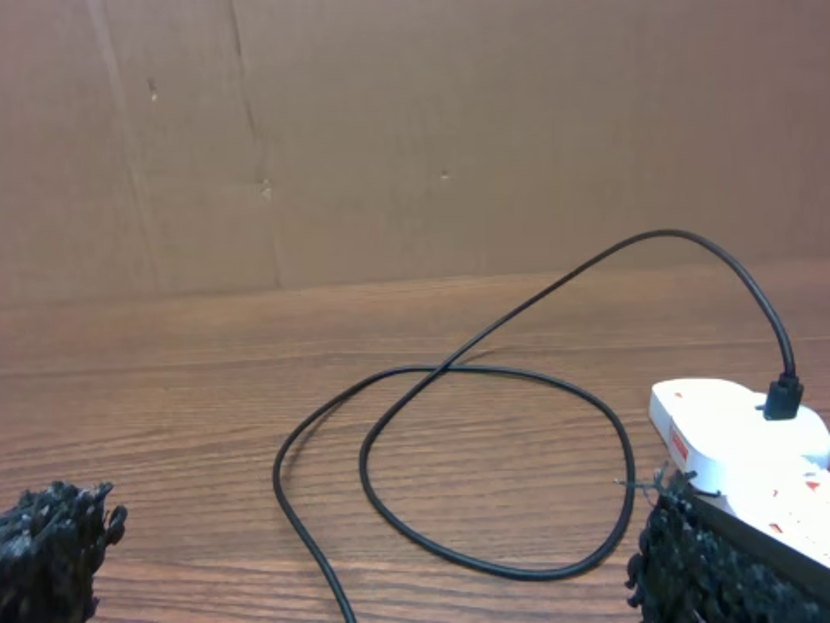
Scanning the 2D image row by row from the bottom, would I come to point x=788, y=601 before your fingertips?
yes
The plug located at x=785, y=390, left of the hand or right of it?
right
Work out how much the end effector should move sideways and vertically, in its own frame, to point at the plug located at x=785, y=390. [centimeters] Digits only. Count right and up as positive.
[20.2, -8.0]
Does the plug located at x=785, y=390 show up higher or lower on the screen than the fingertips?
higher
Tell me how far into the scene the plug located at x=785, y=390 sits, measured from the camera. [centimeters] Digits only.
27.7
